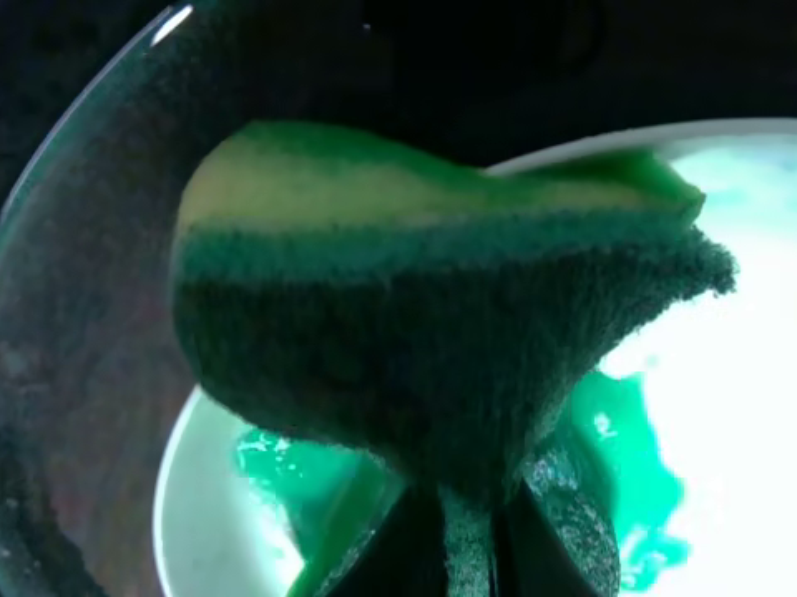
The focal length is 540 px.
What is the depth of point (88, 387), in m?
0.10
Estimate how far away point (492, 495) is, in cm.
7.7
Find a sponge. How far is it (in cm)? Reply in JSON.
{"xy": [427, 315], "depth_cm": 7.5}
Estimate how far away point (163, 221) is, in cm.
8.5
